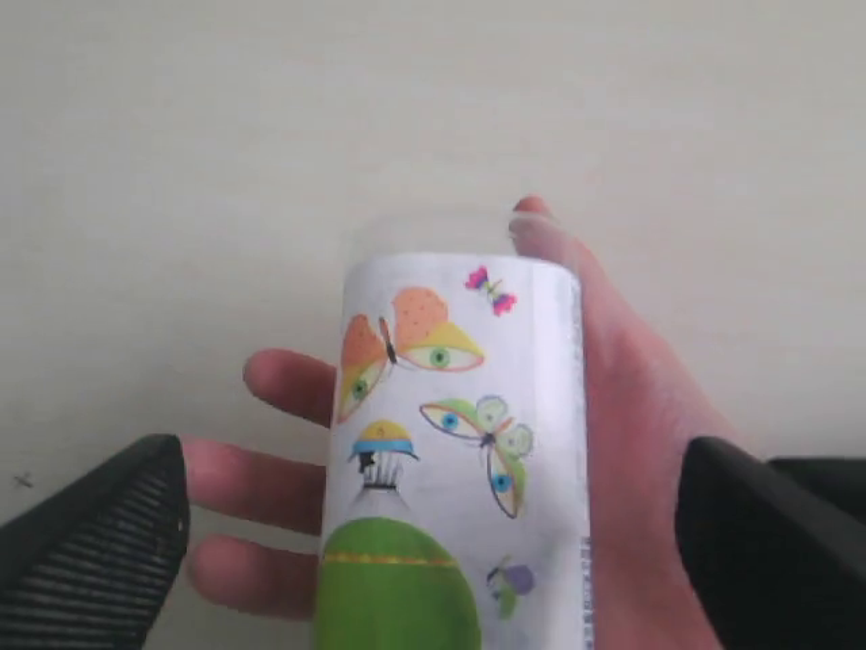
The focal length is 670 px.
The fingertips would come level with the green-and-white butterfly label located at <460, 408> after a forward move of 6 mm.
